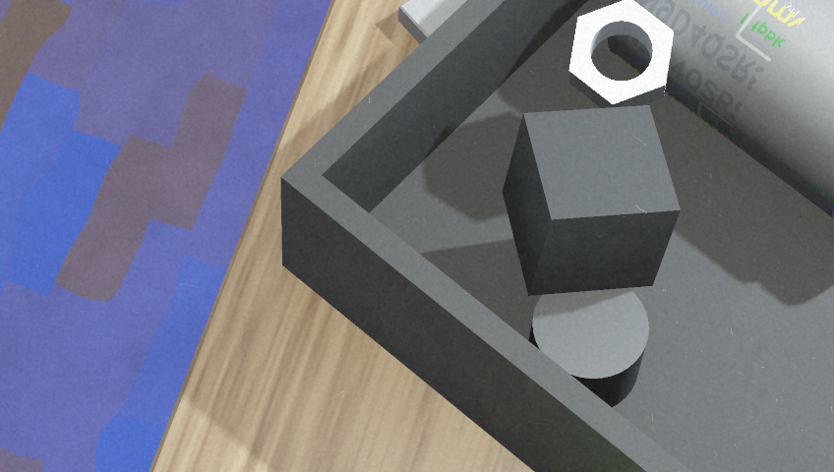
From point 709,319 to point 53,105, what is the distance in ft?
2.750

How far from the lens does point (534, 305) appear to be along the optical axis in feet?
3.428

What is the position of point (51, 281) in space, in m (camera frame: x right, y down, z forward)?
(-0.245, 0.031, 1.722)

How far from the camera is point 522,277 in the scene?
3.447 ft

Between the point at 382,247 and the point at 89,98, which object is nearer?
the point at 382,247

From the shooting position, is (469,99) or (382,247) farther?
(469,99)

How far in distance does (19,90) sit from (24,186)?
3.00 inches

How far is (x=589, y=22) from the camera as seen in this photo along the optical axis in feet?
3.351

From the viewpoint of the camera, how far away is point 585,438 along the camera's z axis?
3.127 feet

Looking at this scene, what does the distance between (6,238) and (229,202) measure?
15.3 cm

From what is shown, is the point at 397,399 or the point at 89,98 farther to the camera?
the point at 89,98

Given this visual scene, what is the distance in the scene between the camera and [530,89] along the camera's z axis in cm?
109.2

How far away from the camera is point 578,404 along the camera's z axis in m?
0.946

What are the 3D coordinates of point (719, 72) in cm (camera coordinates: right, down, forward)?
(12.1, -6.6, 103.0)

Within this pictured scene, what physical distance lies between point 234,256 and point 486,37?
5.39 inches

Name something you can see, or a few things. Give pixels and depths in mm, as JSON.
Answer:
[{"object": "nut", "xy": [625, 25], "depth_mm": 1026}, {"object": "cube", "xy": [589, 200], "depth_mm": 970}]

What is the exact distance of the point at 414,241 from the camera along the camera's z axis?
1057 millimetres

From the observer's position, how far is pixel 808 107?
1.014 metres
